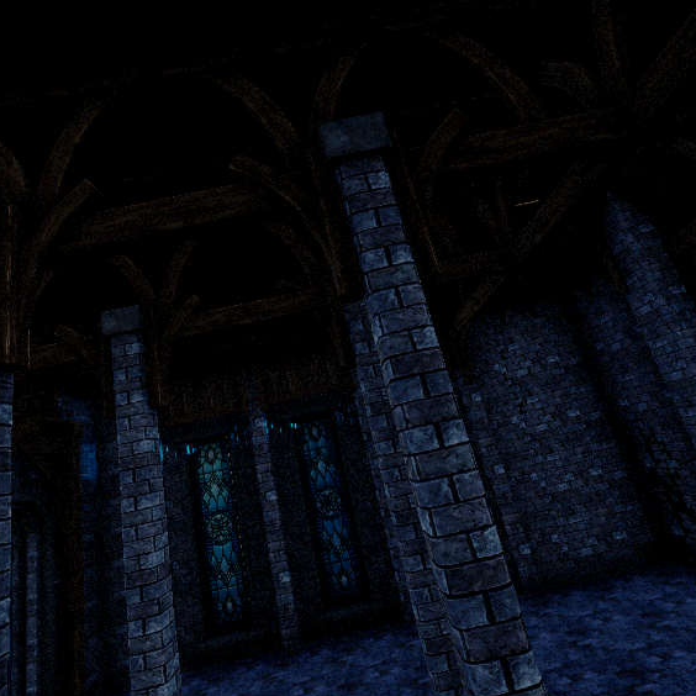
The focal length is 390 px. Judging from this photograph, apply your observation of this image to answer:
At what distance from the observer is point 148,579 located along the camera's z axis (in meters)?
5.55

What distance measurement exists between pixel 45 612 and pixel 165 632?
14.3 feet

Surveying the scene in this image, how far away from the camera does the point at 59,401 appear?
9.51 m

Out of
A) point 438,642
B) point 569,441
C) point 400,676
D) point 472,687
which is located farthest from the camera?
point 569,441

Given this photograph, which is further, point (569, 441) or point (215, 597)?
point (569, 441)

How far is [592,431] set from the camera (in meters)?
10.9

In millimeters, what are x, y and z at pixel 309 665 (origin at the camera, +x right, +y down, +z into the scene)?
(-860, 6902, 8626)

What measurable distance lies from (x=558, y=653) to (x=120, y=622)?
976 centimetres

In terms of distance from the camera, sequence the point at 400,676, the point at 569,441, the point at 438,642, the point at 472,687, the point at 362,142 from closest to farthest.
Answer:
the point at 472,687 → the point at 362,142 → the point at 438,642 → the point at 400,676 → the point at 569,441

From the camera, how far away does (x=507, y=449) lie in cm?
1079

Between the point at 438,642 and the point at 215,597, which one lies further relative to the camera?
the point at 215,597

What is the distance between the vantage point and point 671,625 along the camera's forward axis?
24.5ft

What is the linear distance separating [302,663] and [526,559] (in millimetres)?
5817

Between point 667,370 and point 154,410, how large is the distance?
402 inches

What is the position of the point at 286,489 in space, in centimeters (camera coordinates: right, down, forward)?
(-167, 381, 1065)

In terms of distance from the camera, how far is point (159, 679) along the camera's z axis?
17.2 feet

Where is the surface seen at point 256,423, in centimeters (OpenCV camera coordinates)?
(-256, 209, 1085)

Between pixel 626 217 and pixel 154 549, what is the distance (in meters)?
11.1

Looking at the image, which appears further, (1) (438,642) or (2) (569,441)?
(2) (569,441)

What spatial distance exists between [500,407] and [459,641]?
890cm

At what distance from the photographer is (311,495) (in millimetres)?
10850

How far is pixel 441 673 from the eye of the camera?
17.5 ft

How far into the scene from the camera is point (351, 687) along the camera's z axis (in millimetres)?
7489
